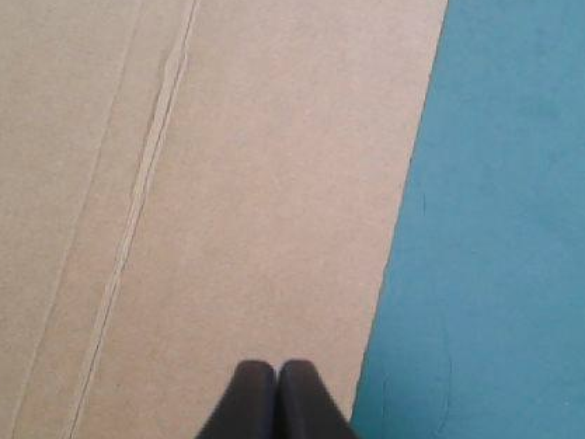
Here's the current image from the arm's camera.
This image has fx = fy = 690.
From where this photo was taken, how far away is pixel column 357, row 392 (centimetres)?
It's about 25.4 centimetres away.

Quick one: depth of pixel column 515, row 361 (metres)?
Around 0.252 metres.

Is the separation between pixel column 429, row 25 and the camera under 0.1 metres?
No.

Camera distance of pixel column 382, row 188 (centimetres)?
26.8 centimetres from the camera.

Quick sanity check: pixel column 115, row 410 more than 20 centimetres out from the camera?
Yes.

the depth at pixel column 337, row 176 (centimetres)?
That's 27.0 centimetres.

